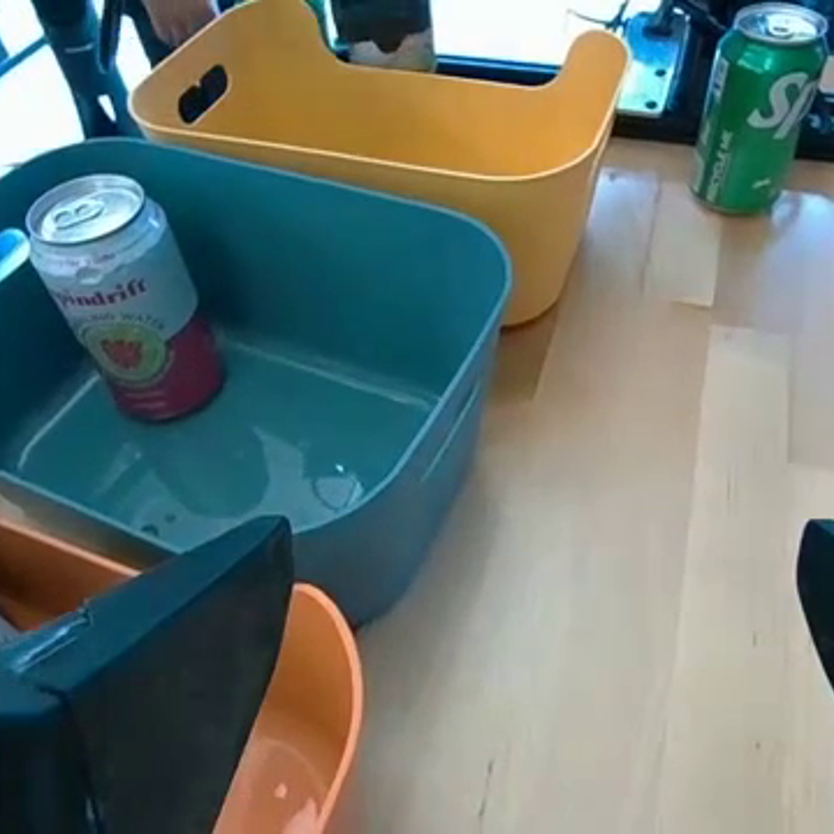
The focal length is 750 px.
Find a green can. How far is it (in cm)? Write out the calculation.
Location: (774, 47)
Opposite edges: (708, 92), (801, 121)
Apparent size = sqrt((801 - 708)^2 + (121 - 92)^2) = 97 px
Actual size ≈ 6.2 cm
Distance = focal length * actual size / apparent size = 750 * 6.2 / 97 = 47.9 cm
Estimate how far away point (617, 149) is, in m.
0.598
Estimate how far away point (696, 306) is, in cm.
47.6
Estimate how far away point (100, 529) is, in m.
0.289
